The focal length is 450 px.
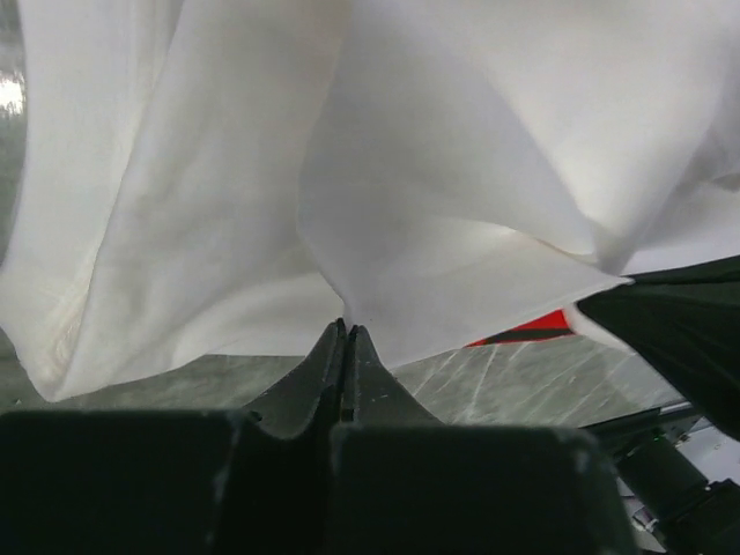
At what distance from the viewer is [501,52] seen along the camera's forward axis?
0.149 m

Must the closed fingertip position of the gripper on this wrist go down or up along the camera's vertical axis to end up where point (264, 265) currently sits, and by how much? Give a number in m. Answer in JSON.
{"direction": "up", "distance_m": 0.023}

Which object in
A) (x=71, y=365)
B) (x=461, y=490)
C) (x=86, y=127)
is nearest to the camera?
(x=461, y=490)

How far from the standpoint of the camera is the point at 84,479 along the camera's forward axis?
3.1 centimetres

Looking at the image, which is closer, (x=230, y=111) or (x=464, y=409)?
(x=230, y=111)

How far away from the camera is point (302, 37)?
0.127 m

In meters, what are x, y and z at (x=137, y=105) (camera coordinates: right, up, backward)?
(-0.063, 0.048, -0.122)

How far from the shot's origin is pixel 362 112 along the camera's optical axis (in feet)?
0.478

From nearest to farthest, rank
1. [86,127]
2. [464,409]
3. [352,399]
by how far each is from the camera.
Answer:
[352,399], [86,127], [464,409]

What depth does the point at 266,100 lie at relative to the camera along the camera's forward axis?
0.133m

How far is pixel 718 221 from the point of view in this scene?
0.268 m

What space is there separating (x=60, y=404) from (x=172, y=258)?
3.31 inches

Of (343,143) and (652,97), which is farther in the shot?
(652,97)

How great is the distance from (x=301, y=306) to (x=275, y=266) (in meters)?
0.024

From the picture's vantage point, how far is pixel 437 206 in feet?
0.577

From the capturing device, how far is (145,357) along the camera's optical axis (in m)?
0.159

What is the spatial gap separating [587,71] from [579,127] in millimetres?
22

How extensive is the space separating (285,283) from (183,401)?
0.244ft

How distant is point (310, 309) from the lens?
0.185 meters

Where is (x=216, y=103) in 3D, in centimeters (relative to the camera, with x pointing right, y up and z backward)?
(-4.3, 5.0, -12.7)

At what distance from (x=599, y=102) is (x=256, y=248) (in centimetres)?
14.5

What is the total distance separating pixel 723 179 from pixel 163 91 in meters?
0.282

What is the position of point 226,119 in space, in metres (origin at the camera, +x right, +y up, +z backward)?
(-0.041, 0.047, -0.131)

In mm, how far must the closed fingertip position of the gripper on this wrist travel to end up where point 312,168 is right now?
57

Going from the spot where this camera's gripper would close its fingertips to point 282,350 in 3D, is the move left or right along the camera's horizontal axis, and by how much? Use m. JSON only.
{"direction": "left", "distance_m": 0.031}

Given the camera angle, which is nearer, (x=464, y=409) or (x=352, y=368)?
(x=352, y=368)

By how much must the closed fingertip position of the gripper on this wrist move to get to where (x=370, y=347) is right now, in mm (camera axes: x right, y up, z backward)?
(6, 0, 28)
